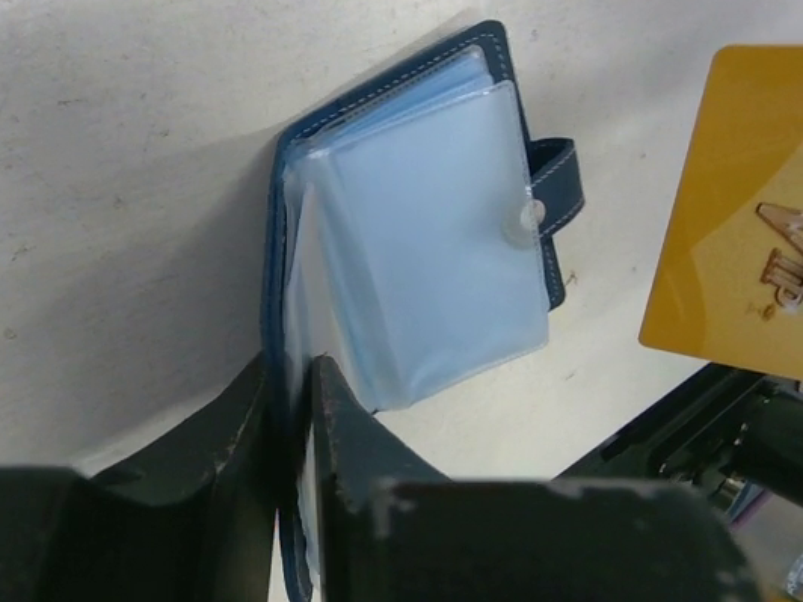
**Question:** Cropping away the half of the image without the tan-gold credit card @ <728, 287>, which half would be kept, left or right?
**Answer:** right

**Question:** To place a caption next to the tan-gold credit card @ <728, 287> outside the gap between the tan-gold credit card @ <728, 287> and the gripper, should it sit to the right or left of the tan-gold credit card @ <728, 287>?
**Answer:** right

